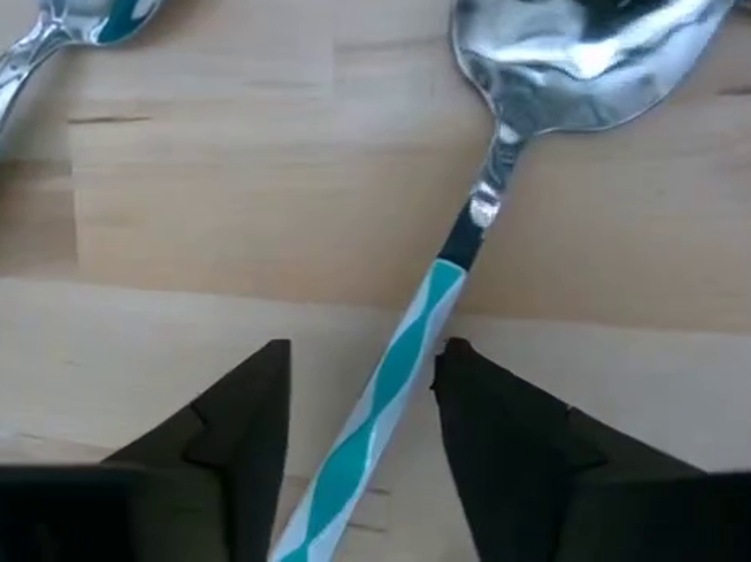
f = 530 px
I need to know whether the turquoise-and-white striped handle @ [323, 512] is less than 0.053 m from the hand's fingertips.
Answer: Yes.
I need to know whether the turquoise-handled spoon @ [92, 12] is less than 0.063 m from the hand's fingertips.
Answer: No.
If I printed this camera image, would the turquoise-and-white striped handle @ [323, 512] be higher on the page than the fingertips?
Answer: No.
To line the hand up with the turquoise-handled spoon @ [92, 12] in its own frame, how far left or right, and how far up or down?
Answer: 0.055 m to the left, then 0.069 m up.
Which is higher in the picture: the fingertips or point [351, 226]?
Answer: Point [351, 226].
